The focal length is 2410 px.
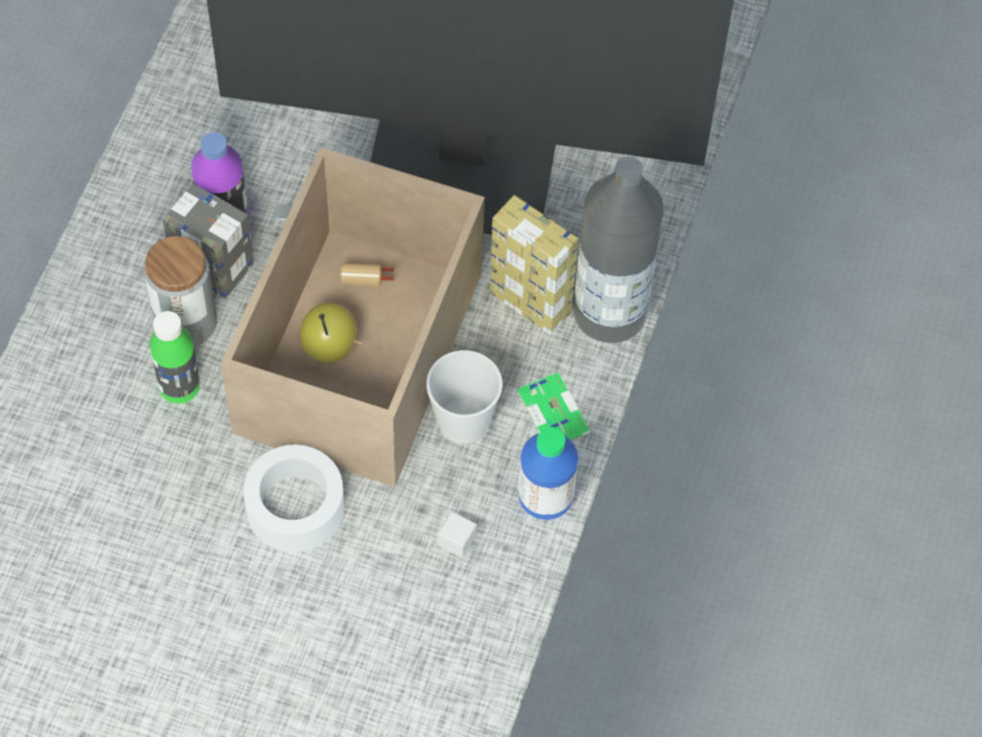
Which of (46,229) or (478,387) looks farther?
(46,229)

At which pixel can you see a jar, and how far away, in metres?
[181, 285], 2.702 metres

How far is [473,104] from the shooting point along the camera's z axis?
9.231 feet

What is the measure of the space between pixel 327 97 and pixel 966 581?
1.350 metres

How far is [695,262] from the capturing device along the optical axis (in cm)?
387.1

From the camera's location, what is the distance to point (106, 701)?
8.593ft

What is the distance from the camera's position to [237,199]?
2.855 meters

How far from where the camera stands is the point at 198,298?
2.737m

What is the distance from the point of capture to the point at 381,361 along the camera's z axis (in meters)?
2.821

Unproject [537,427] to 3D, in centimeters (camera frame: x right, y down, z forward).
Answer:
(5.4, 6.8, 278.7)

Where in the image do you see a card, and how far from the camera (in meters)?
(553, 406), 2.800 meters

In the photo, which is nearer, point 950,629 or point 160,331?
point 160,331

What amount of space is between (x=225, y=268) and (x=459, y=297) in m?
0.277

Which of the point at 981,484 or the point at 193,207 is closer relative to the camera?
the point at 193,207

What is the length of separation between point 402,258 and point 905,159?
4.457 ft

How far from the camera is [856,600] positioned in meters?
3.599

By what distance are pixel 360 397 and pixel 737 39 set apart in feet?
2.283

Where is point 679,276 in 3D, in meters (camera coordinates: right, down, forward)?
(0.302, -0.147, 3.858)

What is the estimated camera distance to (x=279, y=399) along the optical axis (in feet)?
8.703
